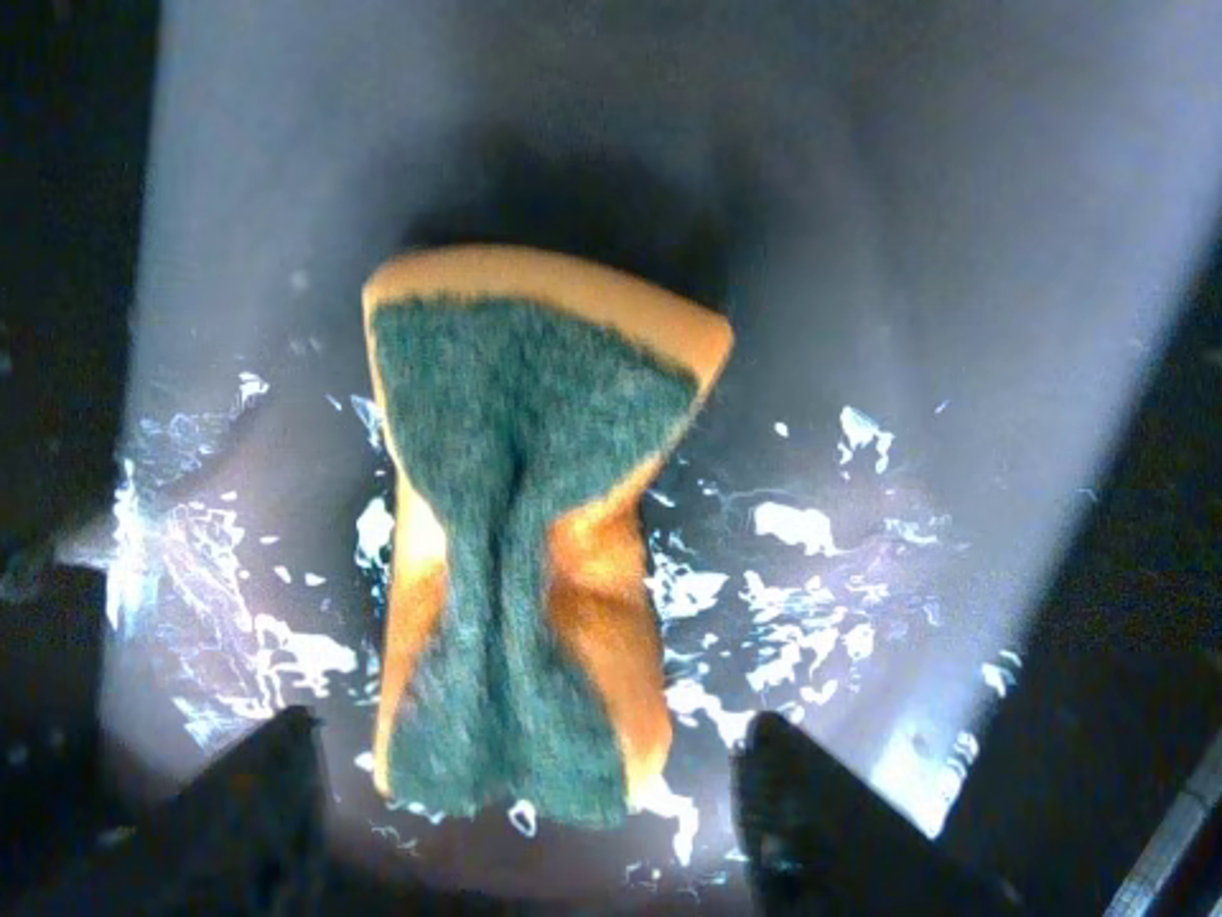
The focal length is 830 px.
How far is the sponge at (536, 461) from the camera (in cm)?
13.2
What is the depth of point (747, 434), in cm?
14.7
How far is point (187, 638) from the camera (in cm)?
16.3
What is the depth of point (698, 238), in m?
0.136
